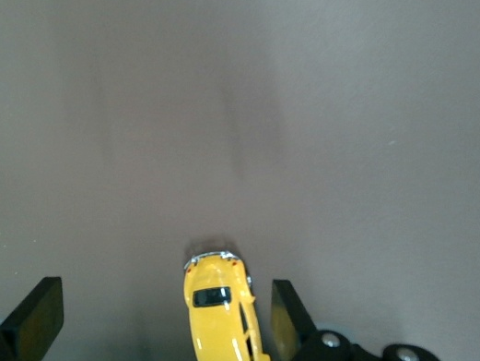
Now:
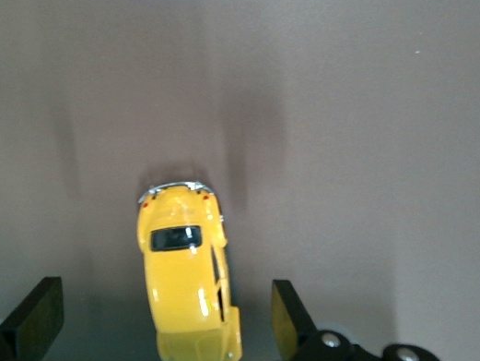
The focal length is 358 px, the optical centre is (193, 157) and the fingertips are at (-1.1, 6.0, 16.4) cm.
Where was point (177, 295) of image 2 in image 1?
[216, 344]
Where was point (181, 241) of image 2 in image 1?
[217, 299]
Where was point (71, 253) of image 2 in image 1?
[132, 310]
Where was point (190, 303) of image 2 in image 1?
[226, 350]
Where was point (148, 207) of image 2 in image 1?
[191, 272]
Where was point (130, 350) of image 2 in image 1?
out of view
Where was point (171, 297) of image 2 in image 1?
[211, 345]
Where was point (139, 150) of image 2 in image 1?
[183, 228]
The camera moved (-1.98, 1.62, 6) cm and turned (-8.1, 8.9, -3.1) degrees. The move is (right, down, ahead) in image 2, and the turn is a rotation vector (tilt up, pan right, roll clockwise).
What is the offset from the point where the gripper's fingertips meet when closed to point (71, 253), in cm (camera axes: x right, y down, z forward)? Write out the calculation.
Same point in image 1: (132, 310)
Lens distortion: small
Corrected for the turn = (132, 310) rotated by (8.1, -8.9, 3.1) degrees = (70, 253)
Parallax in x = 70 − 71 = -1 px, too small to triangulate
Depth by eye ≈ 21.1 cm
Right of the camera = (x − centre x) × depth ÷ focal length = (71 − 193) × 21.1 ÷ 358 = -7.2 cm
Down from the camera = (y − centre y) × depth ÷ focal length = (253 − 157) × 21.1 ÷ 358 = 5.7 cm
Offset = (right, down, depth) − fingertips = (-7.2, 5.7, 21.1) − (-1.1, 6.0, 16.4) = (-6.1, -0.3, 4.7) cm
Would closing now pinch that exact spot? no
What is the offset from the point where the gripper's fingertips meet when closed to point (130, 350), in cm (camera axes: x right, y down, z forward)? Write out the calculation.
Same point in image 1: out of view, so can't triangulate
Depth by eye ≈ 21.9 cm
Right of the camera = (x − centre x) × depth ÷ focal length = (130 − 193) × 21.9 ÷ 358 = -3.9 cm
Down from the camera = (y − centre y) × depth ÷ focal length = (350 − 157) × 21.9 ÷ 358 = 11.8 cm
Offset = (right, down, depth) − fingertips = (-3.9, 11.8, 21.9) − (-1.1, 6.0, 16.4) = (-2.8, 5.8, 5.5) cm
Would closing now pinch that exact spot? no
